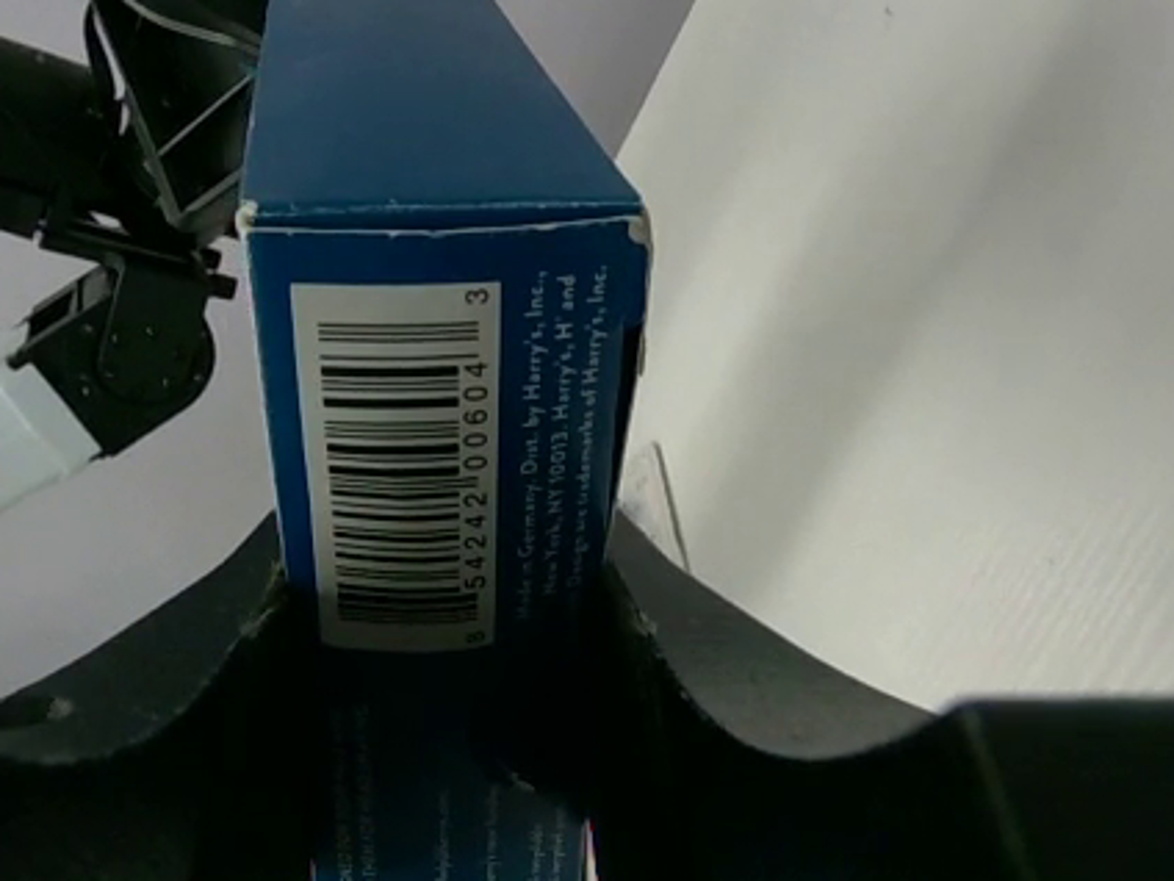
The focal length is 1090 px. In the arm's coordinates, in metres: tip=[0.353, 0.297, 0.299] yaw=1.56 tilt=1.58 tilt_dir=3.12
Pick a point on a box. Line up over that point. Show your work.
Box: at (441, 231)
Spot straight below the gripper: right of the image
Error right in the image: about 0.055 m, ignoring height (the point only appears left of the landing spot because of the viewpoint)
Error up in the image: about -0.017 m
Image right, in the arm's axes = (cos(yaw), sin(yaw)) = (cos(1.56), sin(1.56)) = (0.011, 1.000)
Image up, in the arm's axes = (-sin(yaw), cos(yaw)) = (-1.000, 0.011)
Move = error right * image right + error up * image up = 0.055 * (0.011, 1.000) + (-0.017) * (-1.000, 0.011) = (0.018, 0.055) m
New position = tip + move = (0.353, 0.297) + (0.018, 0.055) = (0.371, 0.352) m
Length of the move = sqrt(0.018^2 + 0.055^2) = 0.058 m
Already lined up (within 0.02 m)? 0.058 >= 0.02, so no
